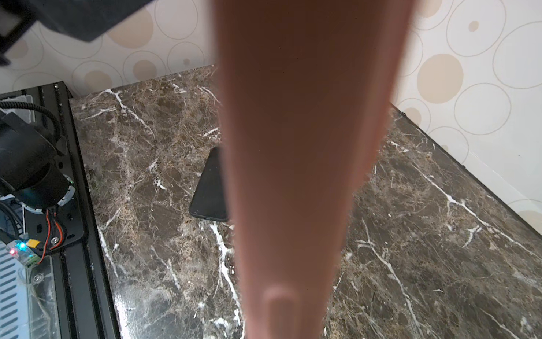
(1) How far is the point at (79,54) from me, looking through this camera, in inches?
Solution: The depth is 23.3in.
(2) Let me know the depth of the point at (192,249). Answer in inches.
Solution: 15.6in or so.
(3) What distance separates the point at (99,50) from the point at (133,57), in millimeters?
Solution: I get 70mm.
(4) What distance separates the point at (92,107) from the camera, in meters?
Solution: Roughly 0.567m.
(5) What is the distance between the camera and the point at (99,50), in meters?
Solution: 0.604m from the camera.
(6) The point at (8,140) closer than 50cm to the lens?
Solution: Yes.
